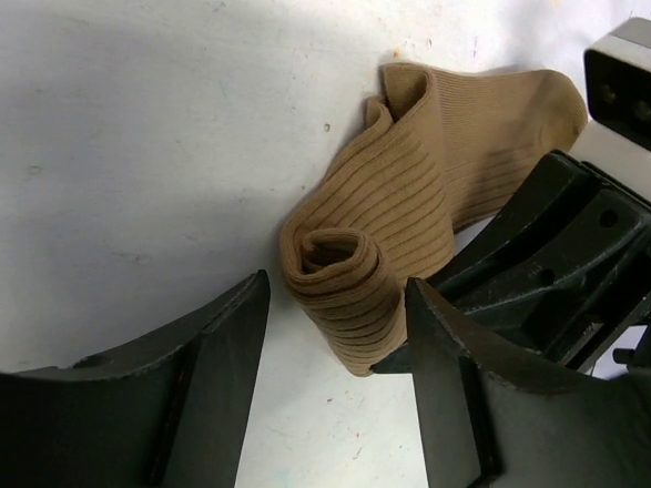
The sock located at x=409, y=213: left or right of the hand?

right

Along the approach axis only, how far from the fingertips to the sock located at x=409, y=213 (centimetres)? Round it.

4 centimetres

